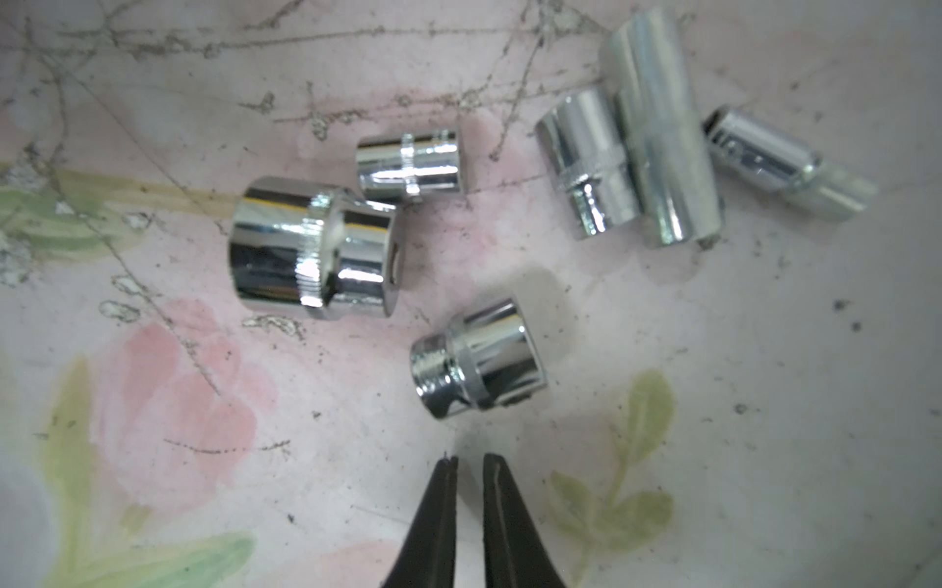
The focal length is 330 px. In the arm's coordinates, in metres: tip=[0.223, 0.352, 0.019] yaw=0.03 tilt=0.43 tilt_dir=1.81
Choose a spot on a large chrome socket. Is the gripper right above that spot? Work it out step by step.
Large chrome socket: at (315, 241)
Spot straight below the gripper: (469, 463)
Offset right in the picture ≈ -0.030 m
Offset up in the picture ≈ 0.060 m
Picture right, in the arm's axes = (cos(yaw), sin(yaw)) = (cos(0.03), sin(0.03)) = (1.000, 0.030)
Picture up, in the arm's axes = (-sin(yaw), cos(yaw)) = (-0.030, 1.000)
Move = offset right × picture right + offset up × picture up = -0.030 × (1.000, 0.030) + 0.060 × (-0.030, 1.000) = (-0.032, 0.059) m
Target = tip + move = (0.223, 0.352) + (-0.032, 0.059) = (0.191, 0.411) m
Length of the move = √((-0.032)² + 0.059²) = 0.067 m
Lined up (within 0.02 m)? 0.067 ≥ 0.02, so no
